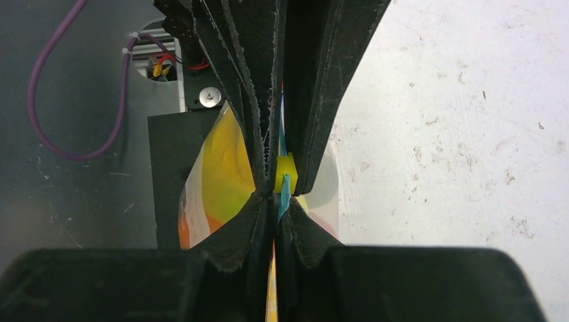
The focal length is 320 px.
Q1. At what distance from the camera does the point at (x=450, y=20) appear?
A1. 485 mm.

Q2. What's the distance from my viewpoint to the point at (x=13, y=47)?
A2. 433 mm.

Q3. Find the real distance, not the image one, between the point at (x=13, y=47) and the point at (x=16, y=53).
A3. 10 mm.

